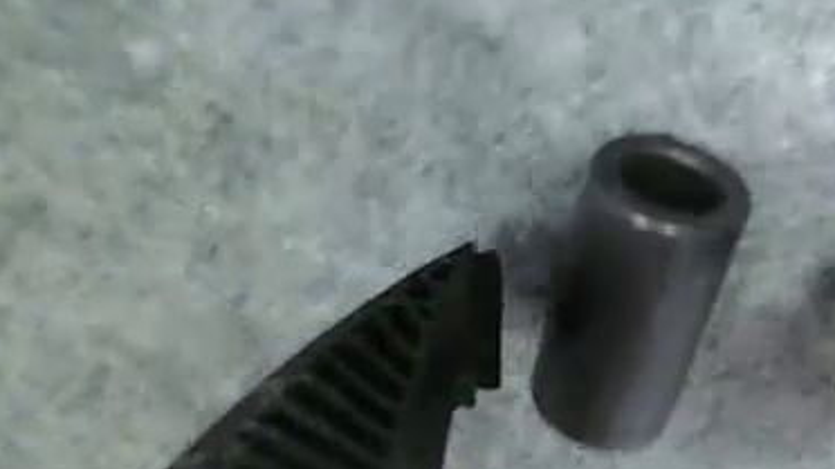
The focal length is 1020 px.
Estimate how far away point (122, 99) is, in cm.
11.0
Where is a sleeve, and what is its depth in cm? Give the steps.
Position in the image: (636, 290)
Opposite edges: (577, 440), (687, 141)
Size in the image = √((687 - 577)² + (440 - 141)²) = 319 px
True size ≈ 3.5 cm
Depth = focal length · true size / size in the image = 1020 · 3.5 / 319 = 11.2 cm
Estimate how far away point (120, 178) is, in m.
0.116
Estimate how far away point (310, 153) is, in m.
0.114
